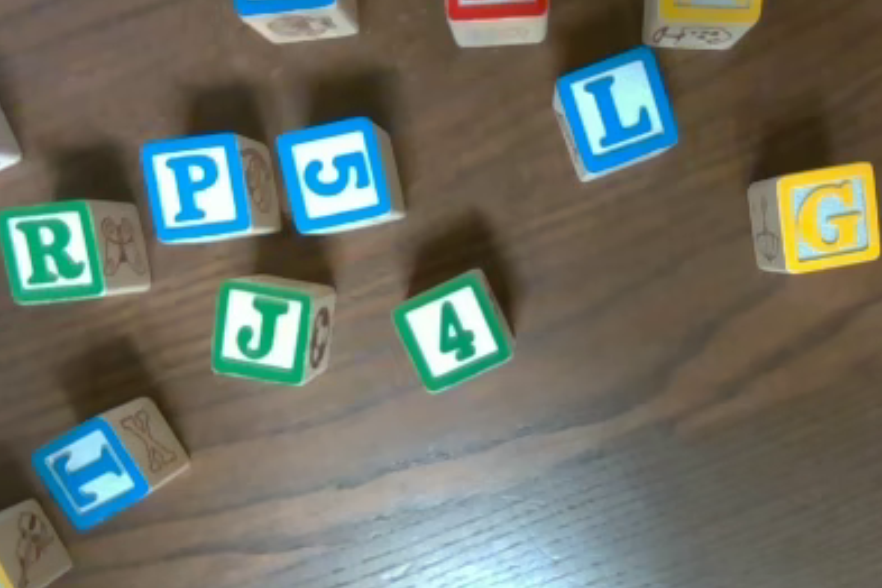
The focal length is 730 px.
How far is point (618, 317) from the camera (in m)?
0.26
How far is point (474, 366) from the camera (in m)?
0.23
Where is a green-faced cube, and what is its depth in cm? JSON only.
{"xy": [72, 243], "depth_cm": 22.4}
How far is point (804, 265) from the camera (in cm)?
22.5
